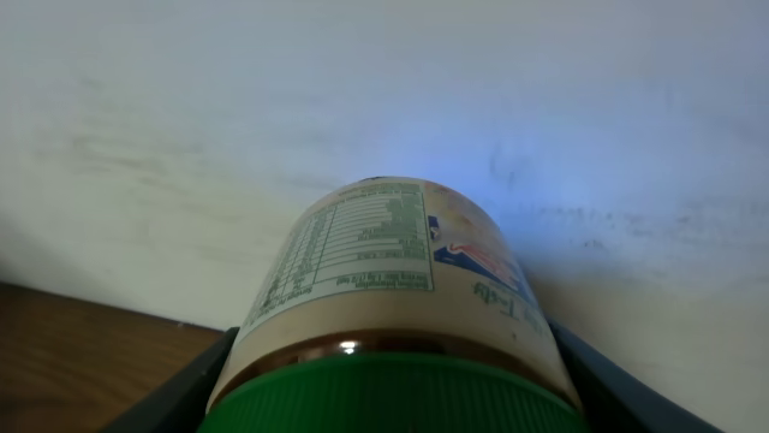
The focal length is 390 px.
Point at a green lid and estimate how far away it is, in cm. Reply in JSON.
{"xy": [406, 392], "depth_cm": 5.2}
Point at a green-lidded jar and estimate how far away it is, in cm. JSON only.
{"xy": [393, 342], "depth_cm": 5.8}
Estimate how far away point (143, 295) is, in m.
0.278
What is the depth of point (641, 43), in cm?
10.9
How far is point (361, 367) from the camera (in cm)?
5.5
